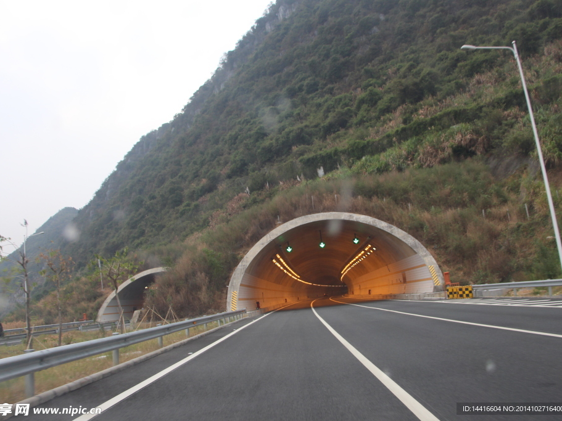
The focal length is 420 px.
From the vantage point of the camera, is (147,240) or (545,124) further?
(147,240)

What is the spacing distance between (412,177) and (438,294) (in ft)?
45.7

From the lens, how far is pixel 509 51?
172ft

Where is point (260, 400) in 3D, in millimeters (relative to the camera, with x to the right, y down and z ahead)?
(-220, 2062, 4519)

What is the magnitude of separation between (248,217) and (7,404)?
31.7 m

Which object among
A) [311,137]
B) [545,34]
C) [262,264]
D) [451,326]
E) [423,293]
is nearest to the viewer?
[451,326]

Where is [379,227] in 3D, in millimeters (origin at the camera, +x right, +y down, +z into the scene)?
(6442, 1086, 27051)

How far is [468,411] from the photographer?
11.7 feet

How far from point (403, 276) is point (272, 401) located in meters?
28.2

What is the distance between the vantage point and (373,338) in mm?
8910

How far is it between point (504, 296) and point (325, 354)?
50.4 ft

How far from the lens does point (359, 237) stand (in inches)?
1277

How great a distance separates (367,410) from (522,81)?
66.4ft

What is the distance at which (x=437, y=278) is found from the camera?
2411cm

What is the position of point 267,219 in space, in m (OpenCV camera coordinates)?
(-1.16, 0.74, 35.68)

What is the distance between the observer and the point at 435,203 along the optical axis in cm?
3183

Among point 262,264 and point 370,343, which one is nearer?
point 370,343

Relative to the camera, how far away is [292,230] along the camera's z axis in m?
29.0

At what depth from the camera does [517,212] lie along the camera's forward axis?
86.6ft

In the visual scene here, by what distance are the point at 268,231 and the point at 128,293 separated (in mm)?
17028

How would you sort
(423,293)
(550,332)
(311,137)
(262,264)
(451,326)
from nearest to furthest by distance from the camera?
(550,332) → (451,326) → (423,293) → (262,264) → (311,137)

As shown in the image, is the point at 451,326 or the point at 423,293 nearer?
the point at 451,326

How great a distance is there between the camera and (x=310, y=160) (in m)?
59.5
